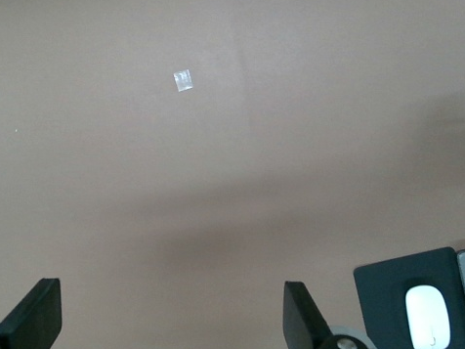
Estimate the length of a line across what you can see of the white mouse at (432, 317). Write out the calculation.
Physical size ≈ 6.0 cm
Edge pixels: (409, 321), (447, 315)
Size in the image = √((447 − 409)² + (321 − 315)²) = 38 px
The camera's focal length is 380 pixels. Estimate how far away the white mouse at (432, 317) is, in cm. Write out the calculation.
Depth = focal length × physical size ÷ size in the image = 380 × 6.0 ÷ 38 = 60.0 cm
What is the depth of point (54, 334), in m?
0.14
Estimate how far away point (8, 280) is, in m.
0.65
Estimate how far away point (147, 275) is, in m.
0.63
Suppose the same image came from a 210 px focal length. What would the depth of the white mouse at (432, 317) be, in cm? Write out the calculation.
Depth = focal length × physical size ÷ size in the image = 210 × 6.0 ÷ 38 = 33.2 cm
